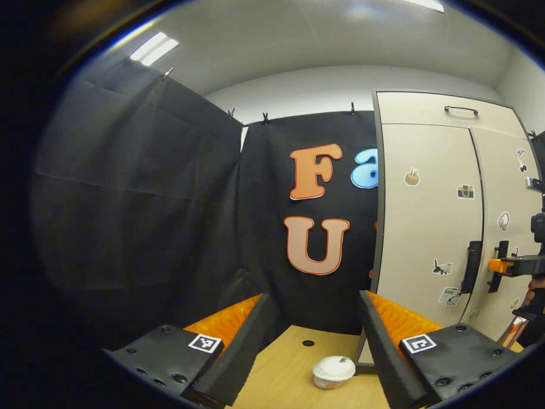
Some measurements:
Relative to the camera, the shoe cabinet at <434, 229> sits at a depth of 12.1 inches.
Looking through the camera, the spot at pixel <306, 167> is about 36.5 inches away.
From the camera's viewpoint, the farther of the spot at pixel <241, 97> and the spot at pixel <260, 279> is the spot at pixel <241, 97>.
